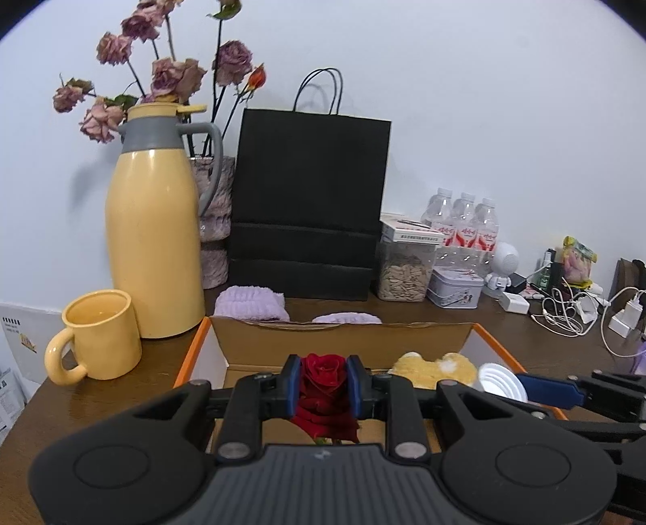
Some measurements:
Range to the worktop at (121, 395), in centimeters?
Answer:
26.2 centimeters
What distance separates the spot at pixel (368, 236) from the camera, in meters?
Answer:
0.512 meters
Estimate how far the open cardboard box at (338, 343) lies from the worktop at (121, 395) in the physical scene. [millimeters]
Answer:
259 millimeters
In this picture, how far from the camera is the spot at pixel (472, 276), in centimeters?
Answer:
57.4 centimeters
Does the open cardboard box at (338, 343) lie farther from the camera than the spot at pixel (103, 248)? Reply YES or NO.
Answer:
NO
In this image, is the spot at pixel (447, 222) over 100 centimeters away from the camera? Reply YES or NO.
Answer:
NO
